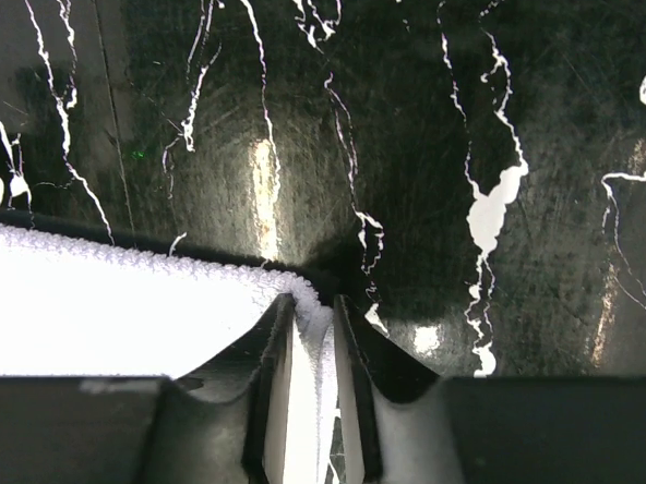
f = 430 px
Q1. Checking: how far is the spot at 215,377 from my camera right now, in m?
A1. Its depth is about 0.078 m.

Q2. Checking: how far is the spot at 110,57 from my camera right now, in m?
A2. Its depth is about 0.139 m.

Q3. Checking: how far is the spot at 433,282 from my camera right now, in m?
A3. Its depth is about 0.142 m.

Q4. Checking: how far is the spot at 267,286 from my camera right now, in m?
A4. Its depth is about 0.152 m.

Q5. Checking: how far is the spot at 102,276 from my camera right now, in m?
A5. Its depth is about 0.163 m.

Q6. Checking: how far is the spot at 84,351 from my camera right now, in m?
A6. Its depth is about 0.176 m.

